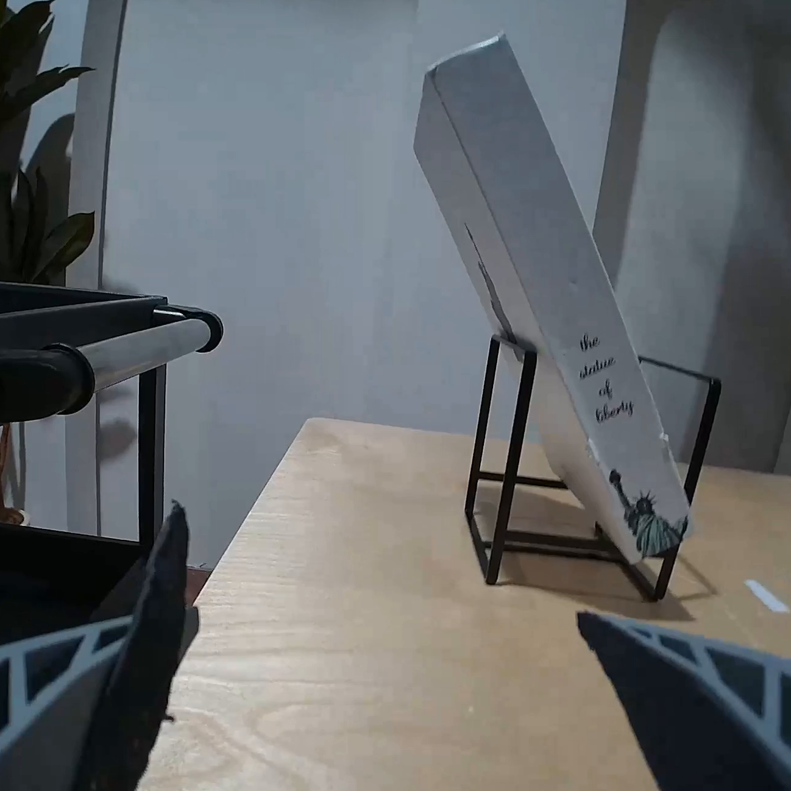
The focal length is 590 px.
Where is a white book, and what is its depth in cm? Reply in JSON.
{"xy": [485, 152], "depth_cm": 25.4}
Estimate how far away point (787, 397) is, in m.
1.73
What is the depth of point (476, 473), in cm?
45.6
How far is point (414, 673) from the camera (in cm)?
26.4
